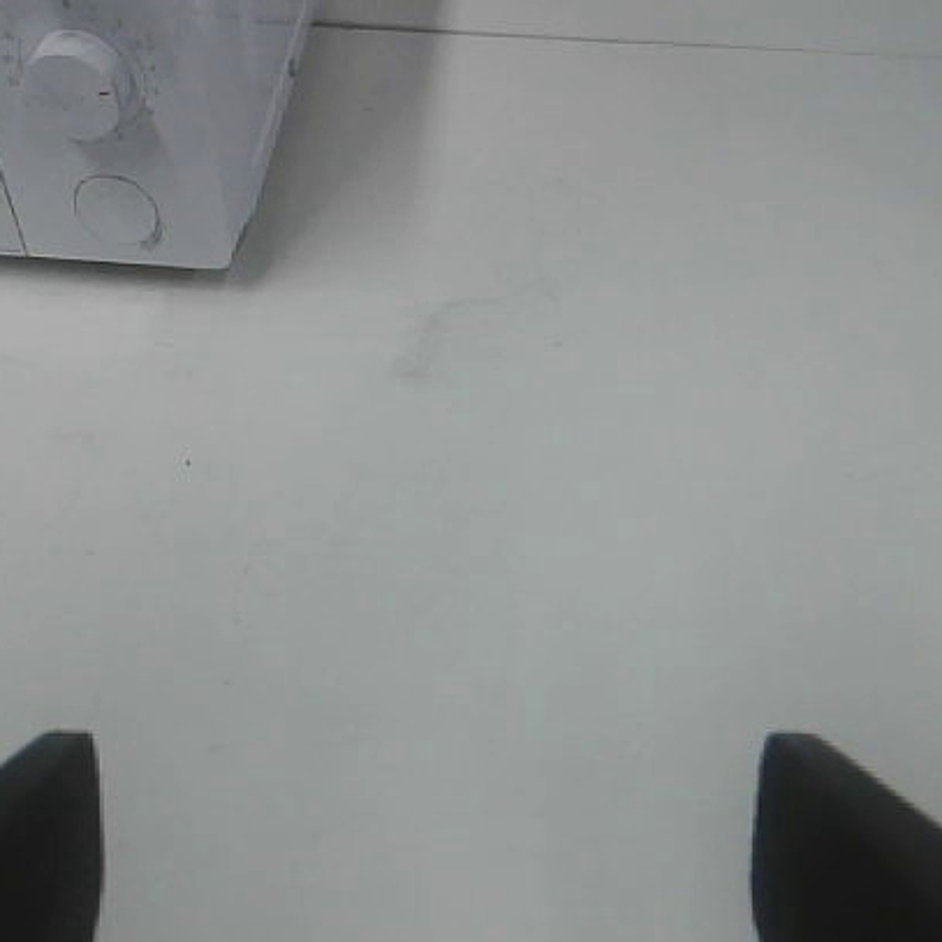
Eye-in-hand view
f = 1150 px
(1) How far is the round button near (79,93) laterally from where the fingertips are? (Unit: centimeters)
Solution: From here, 12.5cm left.
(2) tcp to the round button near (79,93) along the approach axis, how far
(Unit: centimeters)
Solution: About 36.4cm.
